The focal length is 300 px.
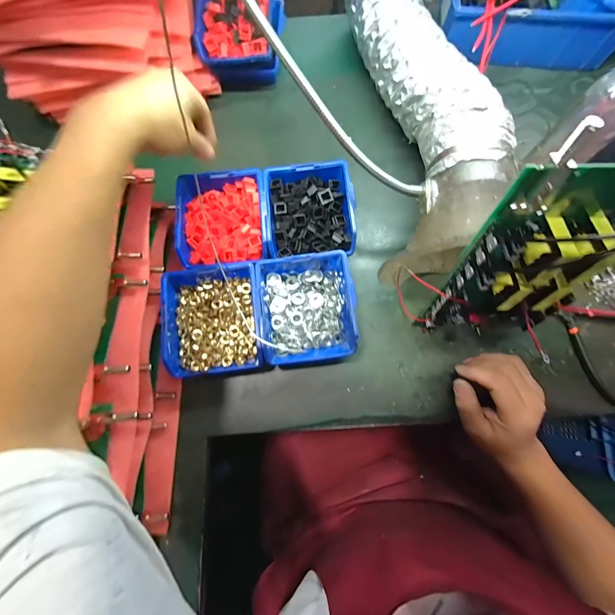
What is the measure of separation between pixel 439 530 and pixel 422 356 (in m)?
0.290

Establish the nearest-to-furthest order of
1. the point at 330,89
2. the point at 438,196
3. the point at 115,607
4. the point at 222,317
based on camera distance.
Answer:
1. the point at 115,607
2. the point at 438,196
3. the point at 222,317
4. the point at 330,89

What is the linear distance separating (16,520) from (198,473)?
26.4 cm

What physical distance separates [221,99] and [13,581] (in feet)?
2.046

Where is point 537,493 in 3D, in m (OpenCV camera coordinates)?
(0.270, 0.218, 0.347)

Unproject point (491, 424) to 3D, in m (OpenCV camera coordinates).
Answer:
(0.208, 0.132, 0.334)

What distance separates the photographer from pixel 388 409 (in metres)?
0.399

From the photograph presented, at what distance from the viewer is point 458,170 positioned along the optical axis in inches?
13.68

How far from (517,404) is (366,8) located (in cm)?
61.3

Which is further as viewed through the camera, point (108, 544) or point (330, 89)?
point (330, 89)

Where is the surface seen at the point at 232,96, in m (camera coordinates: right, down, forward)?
(-0.133, -0.374, 0.523)

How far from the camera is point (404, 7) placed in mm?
434

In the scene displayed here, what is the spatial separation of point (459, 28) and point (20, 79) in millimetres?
695

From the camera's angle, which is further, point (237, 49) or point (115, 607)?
point (237, 49)

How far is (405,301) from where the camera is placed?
43.4cm

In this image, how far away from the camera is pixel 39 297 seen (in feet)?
0.623

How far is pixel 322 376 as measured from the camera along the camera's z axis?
16.03 inches

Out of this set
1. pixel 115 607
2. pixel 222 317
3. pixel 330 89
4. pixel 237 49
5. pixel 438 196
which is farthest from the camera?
pixel 330 89

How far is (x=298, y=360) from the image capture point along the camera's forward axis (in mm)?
388

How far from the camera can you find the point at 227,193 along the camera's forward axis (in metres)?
0.421

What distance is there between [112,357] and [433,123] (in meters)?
0.479

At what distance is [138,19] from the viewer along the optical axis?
0.410 m

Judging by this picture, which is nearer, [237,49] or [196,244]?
[196,244]
